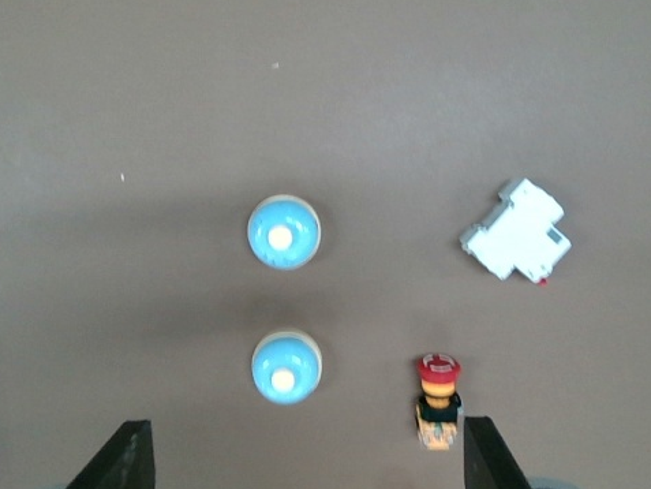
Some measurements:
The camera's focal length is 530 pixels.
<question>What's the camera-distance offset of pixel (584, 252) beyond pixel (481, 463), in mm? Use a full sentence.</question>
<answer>Seen from the camera, pixel (584, 252) lies further off than pixel (481, 463) by about 335 millimeters.</answer>
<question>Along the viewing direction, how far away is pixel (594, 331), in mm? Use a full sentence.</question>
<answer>Pixel (594, 331) has a depth from the camera of 473 millimeters.</answer>
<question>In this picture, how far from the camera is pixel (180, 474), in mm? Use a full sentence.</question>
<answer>The camera sees pixel (180, 474) at a depth of 514 millimeters.</answer>
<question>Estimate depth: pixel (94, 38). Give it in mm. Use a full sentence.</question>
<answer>In camera coordinates, pixel (94, 38) has a depth of 455 millimeters.</answer>
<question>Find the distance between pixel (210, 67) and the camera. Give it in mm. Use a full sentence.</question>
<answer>From where the picture was taken, pixel (210, 67) is about 454 millimeters away.</answer>
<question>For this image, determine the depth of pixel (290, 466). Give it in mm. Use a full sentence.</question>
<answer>Relative to the camera, pixel (290, 466) sits at a depth of 508 millimeters.</answer>
